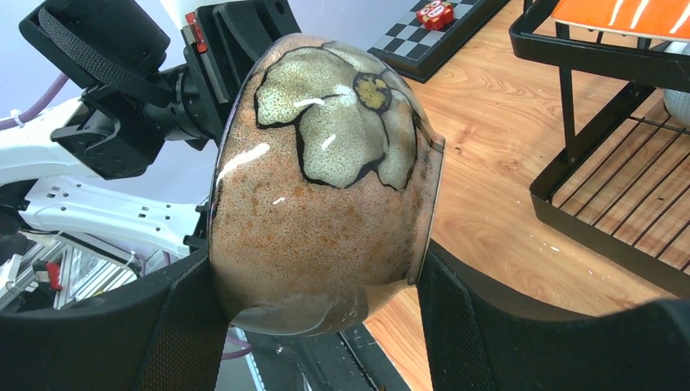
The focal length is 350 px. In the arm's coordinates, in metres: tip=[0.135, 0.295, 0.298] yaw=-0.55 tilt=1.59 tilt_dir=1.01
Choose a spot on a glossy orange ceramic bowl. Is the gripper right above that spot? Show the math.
Glossy orange ceramic bowl: at (326, 181)
Spot straight below the gripper: (483, 385)
Error right in the image: about 0.030 m, ignoring height (the point only appears left of the landing spot because of the viewpoint)
Error up in the image: about -0.020 m, ignoring height (the point only appears above the landing spot because of the viewpoint)
Image right, in the arm's axes = (cos(yaw), sin(yaw)) = (cos(-0.55), sin(-0.55)) = (0.853, -0.523)
Image up, in the arm's axes = (-sin(yaw), cos(yaw)) = (0.523, 0.853)
Move = error right * image right + error up * image up = 0.030 * (0.853, -0.523) + (-0.020) * (0.523, 0.853) = (0.015, -0.033) m
Goal = tip + move = (0.135, 0.295) + (0.015, -0.033) = (0.150, 0.262) m
Distance to move = sqrt(0.015^2 + (-0.033)^2) = 0.036 m
Lined up (within 0.02 m)? 0.036 >= 0.02, so no
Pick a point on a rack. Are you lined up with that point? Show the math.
Rack: at (609, 191)
Spot straight below the gripper: (483, 385)
Error right in the image: about 0.177 m
Error up in the image: about 0.164 m
Image right, in the arm's axes = (cos(yaw), sin(yaw)) = (cos(-0.55), sin(-0.55)) = (0.853, -0.523)
Image up, in the arm's axes = (-sin(yaw), cos(yaw)) = (0.523, 0.853)
Move = error right * image right + error up * image up = 0.177 * (0.853, -0.523) + 0.164 * (0.523, 0.853) = (0.237, 0.047) m
Goal = tip + move = (0.135, 0.295) + (0.237, 0.047) = (0.372, 0.342) m
Distance to move = sqrt(0.237^2 + 0.047^2) = 0.242 m
Lined up (within 0.02 m)? 0.242 >= 0.02, so no
